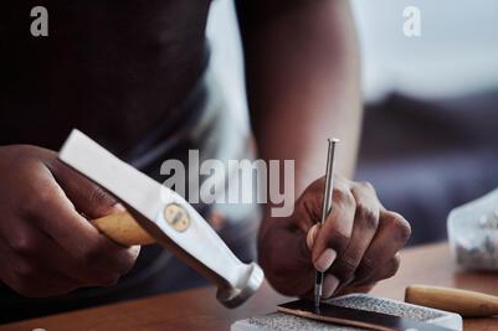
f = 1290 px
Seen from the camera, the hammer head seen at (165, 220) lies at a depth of 64.2 centimetres.
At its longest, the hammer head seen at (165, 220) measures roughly 12.0 centimetres.
